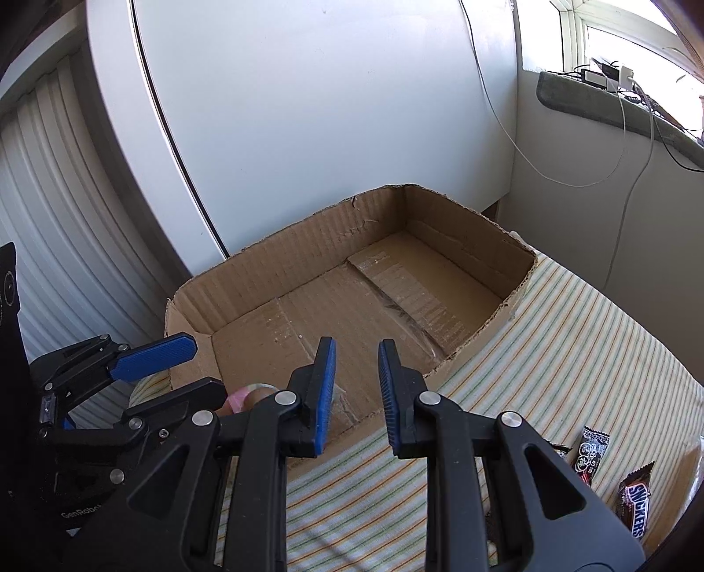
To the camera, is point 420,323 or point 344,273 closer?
point 420,323

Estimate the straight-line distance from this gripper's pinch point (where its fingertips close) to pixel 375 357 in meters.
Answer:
0.073

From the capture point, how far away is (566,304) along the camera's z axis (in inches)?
7.66

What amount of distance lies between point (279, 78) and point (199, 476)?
0.269 metres

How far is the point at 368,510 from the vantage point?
12.0 centimetres

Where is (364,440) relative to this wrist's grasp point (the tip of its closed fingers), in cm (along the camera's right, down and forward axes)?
(0.6, 7.1, 2.6)

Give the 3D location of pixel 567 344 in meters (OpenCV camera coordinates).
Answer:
(0.179, 0.056, 0.169)

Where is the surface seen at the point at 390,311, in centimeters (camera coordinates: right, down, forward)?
(3.0, 2.8, 22.4)

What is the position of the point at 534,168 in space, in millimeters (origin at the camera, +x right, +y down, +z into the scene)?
(403, -244, 470)

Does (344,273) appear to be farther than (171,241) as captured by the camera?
Yes

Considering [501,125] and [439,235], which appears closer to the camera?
[439,235]

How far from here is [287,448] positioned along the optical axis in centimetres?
6.3

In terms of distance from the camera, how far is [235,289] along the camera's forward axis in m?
0.228

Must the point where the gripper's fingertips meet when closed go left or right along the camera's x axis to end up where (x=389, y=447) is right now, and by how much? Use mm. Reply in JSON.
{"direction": "right", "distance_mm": 22}

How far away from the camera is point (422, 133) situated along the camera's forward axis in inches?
12.68

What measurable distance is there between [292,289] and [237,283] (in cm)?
5.5

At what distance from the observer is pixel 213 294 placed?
8.59 inches

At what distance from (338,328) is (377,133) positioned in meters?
0.222

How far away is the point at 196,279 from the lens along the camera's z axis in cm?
20.4

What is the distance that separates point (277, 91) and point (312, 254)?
160 mm

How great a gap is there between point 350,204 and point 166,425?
233 mm

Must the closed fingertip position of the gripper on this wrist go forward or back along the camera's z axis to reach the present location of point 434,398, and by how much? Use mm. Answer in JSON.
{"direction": "back", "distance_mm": 53}

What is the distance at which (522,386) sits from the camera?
159mm

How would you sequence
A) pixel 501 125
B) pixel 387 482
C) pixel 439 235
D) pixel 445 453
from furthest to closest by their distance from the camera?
pixel 501 125
pixel 439 235
pixel 387 482
pixel 445 453

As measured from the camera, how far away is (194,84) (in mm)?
147

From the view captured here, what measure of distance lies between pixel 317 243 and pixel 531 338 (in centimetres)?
21.0

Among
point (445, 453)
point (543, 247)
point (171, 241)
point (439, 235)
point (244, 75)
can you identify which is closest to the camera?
point (445, 453)
